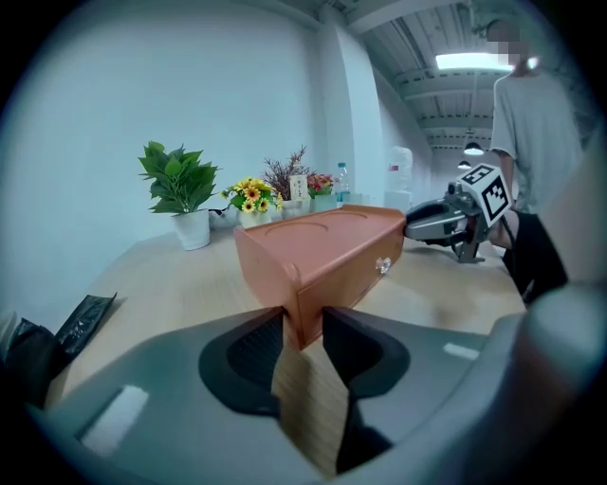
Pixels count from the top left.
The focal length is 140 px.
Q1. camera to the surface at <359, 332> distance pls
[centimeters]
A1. 6.8 cm

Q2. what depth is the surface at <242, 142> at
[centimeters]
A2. 74.3 cm

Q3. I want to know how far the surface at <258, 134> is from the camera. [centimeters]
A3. 77.9 cm

